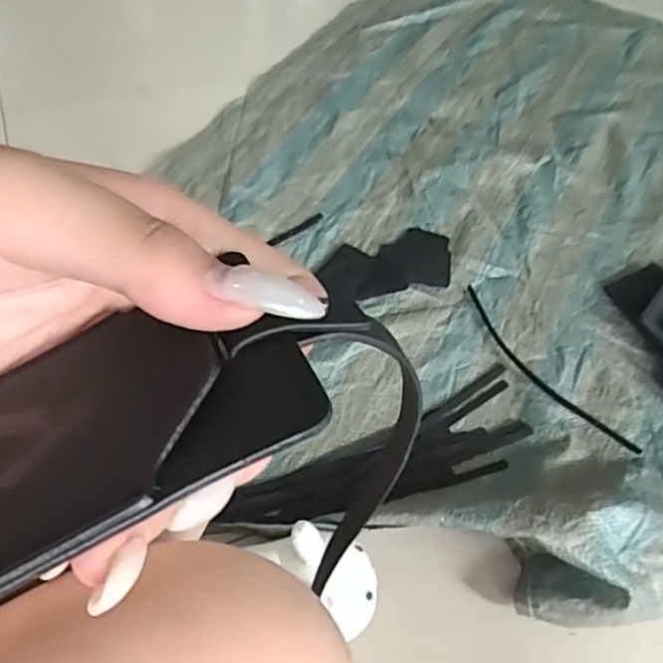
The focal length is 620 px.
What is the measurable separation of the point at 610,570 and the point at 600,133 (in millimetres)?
831

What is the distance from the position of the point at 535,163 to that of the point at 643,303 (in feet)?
1.03

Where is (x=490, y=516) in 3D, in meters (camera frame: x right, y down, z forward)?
(0.149, 0.173, 0.582)

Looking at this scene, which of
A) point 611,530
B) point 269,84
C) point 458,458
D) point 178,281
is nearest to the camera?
point 178,281

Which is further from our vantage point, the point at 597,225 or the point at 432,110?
the point at 432,110

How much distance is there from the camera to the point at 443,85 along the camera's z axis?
1180 millimetres

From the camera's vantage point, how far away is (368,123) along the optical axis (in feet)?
3.68

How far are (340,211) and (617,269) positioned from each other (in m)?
0.42

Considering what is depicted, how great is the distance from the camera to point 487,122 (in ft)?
3.70

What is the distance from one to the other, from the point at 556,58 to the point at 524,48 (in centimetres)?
7.2

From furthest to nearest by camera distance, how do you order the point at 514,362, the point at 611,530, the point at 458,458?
1. the point at 514,362
2. the point at 458,458
3. the point at 611,530

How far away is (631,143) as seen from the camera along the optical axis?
43.39 inches

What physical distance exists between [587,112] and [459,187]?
1.217 ft

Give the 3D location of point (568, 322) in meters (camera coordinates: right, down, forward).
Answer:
(0.322, -0.013, 0.842)

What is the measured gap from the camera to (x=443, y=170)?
3.305 feet

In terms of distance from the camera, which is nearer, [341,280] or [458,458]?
[458,458]

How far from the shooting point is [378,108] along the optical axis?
45.52 inches

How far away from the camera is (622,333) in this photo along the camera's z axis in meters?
0.85

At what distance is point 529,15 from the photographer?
1369 millimetres

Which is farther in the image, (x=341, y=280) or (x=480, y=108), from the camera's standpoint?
(x=480, y=108)

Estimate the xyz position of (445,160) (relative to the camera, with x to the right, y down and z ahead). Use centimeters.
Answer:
(18.7, -27.9, 101.6)

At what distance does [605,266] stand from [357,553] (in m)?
0.60

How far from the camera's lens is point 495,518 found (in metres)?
0.58
